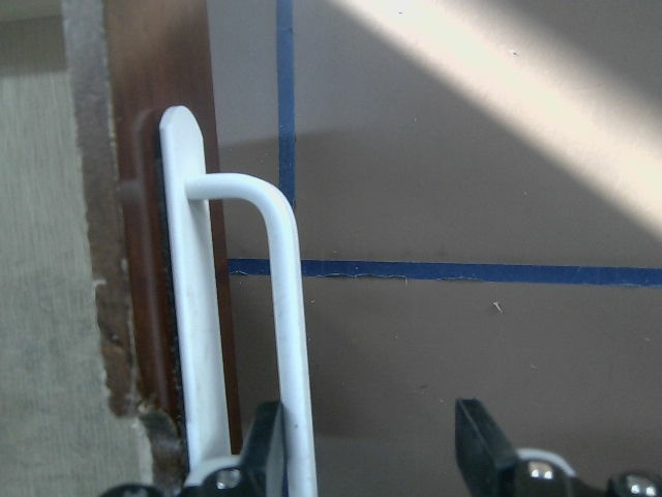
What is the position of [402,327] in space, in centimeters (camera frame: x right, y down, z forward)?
(4.1, 4.5, 27.9)

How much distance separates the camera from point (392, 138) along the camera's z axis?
274 millimetres

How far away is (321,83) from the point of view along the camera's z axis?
28.0cm

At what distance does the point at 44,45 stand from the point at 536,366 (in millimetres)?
276

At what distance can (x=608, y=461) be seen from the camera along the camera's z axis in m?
0.261

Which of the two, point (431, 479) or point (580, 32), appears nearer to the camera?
point (580, 32)

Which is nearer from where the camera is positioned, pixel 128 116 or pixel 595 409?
pixel 128 116

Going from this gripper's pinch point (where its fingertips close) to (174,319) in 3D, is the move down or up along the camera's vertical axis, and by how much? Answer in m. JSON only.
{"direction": "up", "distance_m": 0.039}

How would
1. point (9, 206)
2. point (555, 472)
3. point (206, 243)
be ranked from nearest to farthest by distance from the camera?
point (555, 472) < point (206, 243) < point (9, 206)

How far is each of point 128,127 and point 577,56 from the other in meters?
0.236

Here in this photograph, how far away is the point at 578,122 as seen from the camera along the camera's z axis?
254 mm

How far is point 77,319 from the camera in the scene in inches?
7.36

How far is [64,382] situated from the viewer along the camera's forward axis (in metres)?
0.190

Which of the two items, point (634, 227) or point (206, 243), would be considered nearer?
point (206, 243)

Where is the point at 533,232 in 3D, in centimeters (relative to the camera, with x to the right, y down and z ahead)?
(11.0, -1.0, 26.2)

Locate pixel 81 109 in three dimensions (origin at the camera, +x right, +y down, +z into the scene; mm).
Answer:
(-59, -33, 113)

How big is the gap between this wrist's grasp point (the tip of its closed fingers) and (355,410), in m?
0.132

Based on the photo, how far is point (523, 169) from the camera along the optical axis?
0.261 meters

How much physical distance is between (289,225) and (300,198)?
14.7 centimetres

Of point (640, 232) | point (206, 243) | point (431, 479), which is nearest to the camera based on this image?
point (206, 243)

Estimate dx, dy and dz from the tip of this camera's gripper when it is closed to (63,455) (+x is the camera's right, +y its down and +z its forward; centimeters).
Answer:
(-12.0, 2.4, 3.2)

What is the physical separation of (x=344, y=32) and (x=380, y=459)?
0.250 metres

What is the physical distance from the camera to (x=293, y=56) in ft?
0.925

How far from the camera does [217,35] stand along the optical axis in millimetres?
290

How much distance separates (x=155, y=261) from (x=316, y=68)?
0.192 meters

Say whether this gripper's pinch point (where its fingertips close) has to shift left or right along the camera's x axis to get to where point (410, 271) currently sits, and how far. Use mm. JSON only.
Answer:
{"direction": "right", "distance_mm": 32}
